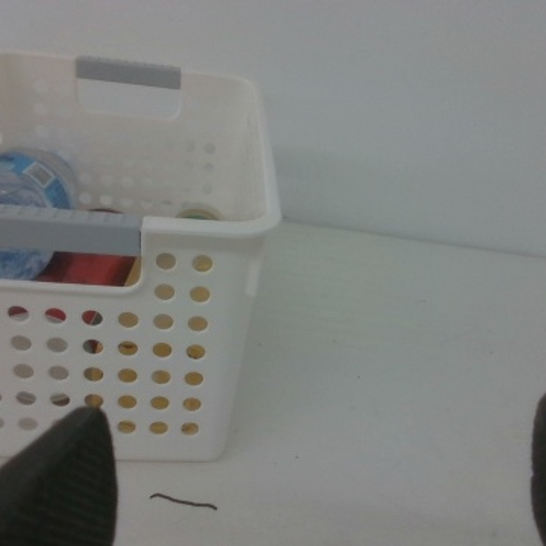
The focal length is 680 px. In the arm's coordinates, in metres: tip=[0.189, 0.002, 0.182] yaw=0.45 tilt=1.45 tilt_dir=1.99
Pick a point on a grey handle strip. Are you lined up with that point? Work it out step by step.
Grey handle strip: pixel (128, 72)
Going straight down, the gripper lands: below the picture
Error right in the picture ≈ -0.117 m
Error up in the picture ≈ 0.411 m
Picture right, in the arm's axes = (cos(yaw), sin(yaw)) = (cos(0.45), sin(0.45)) = (0.900, 0.435)
Picture up, in the arm's axes = (-sin(yaw), cos(yaw)) = (-0.435, 0.900)
Move = error right × picture right + error up × picture up = -0.117 × (0.900, 0.435) + 0.411 × (-0.435, 0.900) = (-0.284, 0.319) m
Target = tip + move = (0.189, 0.002) + (-0.284, 0.319) = (-0.095, 0.321) m
Distance to move = √((-0.284)² + 0.319²) = 0.427 m
Lined up (within 0.02 m)? 0.427 ≥ 0.02, so no
